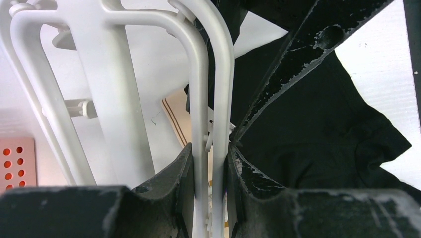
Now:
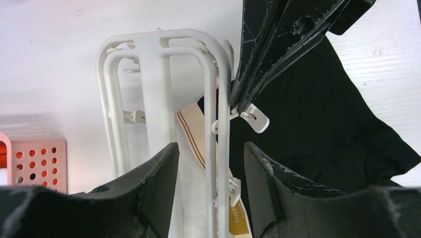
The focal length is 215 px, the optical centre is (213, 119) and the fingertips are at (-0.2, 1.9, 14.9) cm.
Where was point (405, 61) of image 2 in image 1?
[389, 53]
